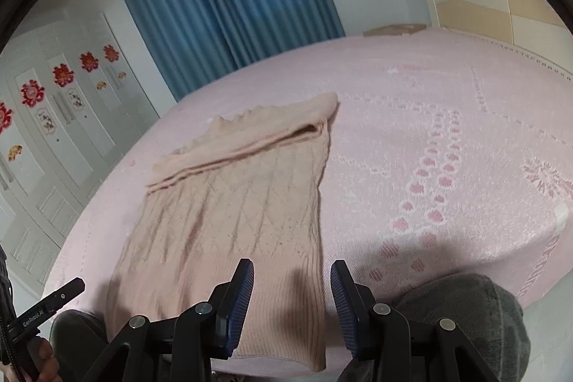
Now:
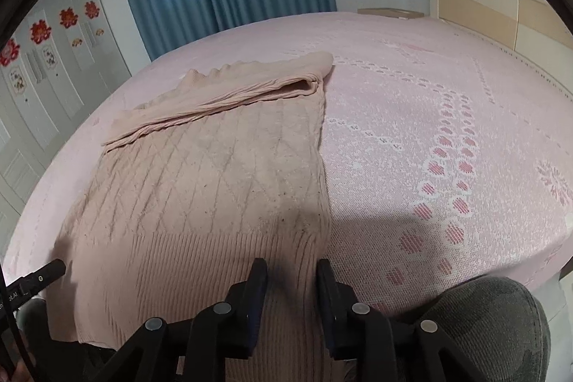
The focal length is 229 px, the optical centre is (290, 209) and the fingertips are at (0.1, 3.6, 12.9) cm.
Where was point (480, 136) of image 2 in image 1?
[464, 150]
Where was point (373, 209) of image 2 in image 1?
[360, 227]
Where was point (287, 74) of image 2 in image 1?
[298, 120]
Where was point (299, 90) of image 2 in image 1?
[309, 133]
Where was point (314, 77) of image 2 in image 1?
[319, 120]
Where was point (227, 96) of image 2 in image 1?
[251, 143]
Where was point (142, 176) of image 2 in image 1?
[186, 211]
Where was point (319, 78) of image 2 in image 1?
[324, 121]
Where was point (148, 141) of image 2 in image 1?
[188, 183]
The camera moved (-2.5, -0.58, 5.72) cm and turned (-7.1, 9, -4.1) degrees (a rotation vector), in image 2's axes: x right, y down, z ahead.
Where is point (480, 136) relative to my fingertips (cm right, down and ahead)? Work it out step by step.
Match in image 1: (464, 150)
Lens distortion: too large to triangulate
Depth ~ 17.7 cm
Right of the camera ~ 20.9 cm
Down from the camera ~ -8.0 cm
Offset = (right, down, depth) - fingertips = (20.9, -8.0, 17.7) - (0.1, 3.6, 12.9) = (20.8, -11.6, 4.8) cm
Between the fingers? no
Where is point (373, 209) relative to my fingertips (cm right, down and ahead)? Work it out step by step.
Match in image 1: (360, 227)
Lens distortion: small
Without the rotation = (360, 227) rotated by (7.1, -9, 4.1) degrees = (322, 202)
Disparity in x = 322 - 373 = -51 px
Pixels from centre = 322 - 290 = 32 px
Depth = (focal length * move right - pixels from centre * move ahead) / disparity = (229 * (-2.5) - 32 * 5.72) / (-51) = (-572.5 - 183.04) / (-51) = -755.54 / (-51) = 14.8 cm
Right of the camera ~ 5.6 cm
Down from the camera ~ 0.1 cm
Offset = (right, down, depth) - fingertips = (5.6, 0.1, 14.8) - (0.1, 3.6, 12.9) = (5.5, -3.5, 1.9) cm
Between the fingers? no
